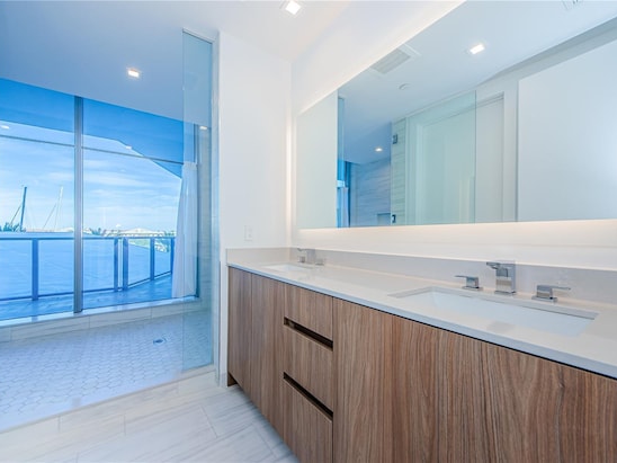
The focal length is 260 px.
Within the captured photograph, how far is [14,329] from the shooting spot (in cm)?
255

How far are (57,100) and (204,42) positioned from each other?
93.8 inches

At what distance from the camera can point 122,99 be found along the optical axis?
283 cm

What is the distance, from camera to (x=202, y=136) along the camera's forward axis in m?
1.98

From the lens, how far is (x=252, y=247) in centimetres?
204

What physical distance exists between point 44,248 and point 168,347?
7.26 ft

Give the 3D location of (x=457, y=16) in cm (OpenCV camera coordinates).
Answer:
(66, -96, 121)

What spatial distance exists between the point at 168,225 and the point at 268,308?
2.97m

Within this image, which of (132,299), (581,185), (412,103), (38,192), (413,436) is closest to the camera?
(413,436)

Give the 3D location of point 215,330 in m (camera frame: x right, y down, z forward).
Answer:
(-0.69, 0.73, 1.89)

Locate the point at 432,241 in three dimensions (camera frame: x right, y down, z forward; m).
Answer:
(0.60, 0.05, 1.32)

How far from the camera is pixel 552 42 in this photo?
37.8 inches

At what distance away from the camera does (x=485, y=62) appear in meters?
1.14

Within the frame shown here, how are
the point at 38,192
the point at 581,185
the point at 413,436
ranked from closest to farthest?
the point at 413,436
the point at 581,185
the point at 38,192

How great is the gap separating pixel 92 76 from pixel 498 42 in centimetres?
317

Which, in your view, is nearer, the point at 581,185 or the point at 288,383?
the point at 581,185

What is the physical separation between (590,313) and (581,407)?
449 millimetres

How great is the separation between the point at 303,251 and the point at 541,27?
5.32 ft

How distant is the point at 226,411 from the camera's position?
158 centimetres

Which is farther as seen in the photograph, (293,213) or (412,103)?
(293,213)

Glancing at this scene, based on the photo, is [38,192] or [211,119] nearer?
[211,119]

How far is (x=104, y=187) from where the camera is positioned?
10.7 feet

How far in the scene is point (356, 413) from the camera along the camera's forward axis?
2.87ft
